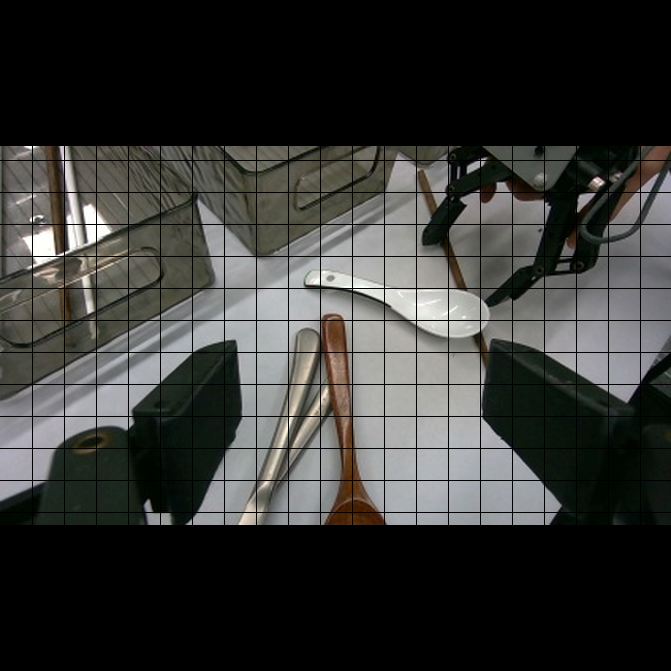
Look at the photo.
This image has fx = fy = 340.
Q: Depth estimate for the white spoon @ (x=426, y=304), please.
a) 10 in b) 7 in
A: a
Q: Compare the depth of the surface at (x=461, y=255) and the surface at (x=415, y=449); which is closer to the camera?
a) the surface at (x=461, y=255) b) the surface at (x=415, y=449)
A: b
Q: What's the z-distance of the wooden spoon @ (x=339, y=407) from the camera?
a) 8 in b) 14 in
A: a
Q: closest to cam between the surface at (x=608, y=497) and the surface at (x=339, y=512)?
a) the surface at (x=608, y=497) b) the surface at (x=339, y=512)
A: a
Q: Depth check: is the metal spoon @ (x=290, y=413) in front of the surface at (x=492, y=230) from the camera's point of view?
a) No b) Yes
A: b
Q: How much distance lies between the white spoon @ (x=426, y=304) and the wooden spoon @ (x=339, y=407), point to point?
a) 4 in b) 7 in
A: a
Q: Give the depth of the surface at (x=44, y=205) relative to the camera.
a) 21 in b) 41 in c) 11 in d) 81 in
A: c
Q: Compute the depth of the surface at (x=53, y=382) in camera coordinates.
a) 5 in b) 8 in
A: b
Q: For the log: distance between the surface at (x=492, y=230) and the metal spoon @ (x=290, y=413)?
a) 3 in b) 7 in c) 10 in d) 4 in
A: c
